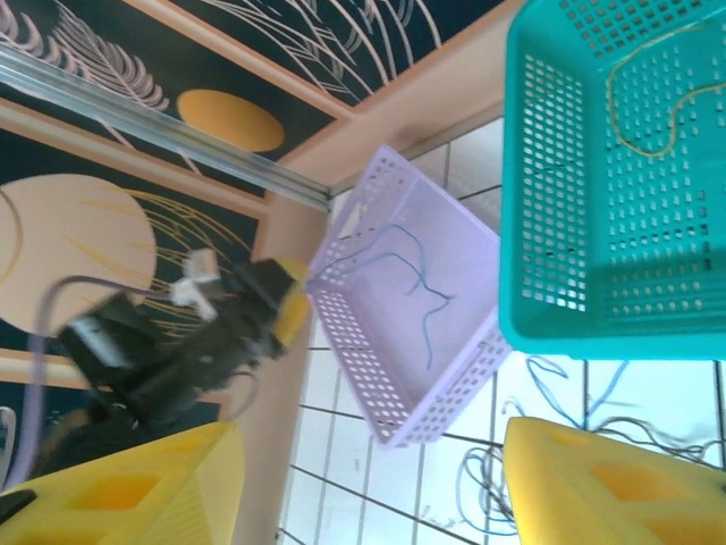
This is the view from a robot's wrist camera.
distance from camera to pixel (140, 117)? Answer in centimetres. 74.5 centimetres.
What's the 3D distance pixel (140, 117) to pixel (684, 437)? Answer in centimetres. 83.7 centimetres.
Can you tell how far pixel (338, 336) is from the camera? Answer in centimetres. 63.0 centimetres.
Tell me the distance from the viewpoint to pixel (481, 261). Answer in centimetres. 53.9 centimetres.
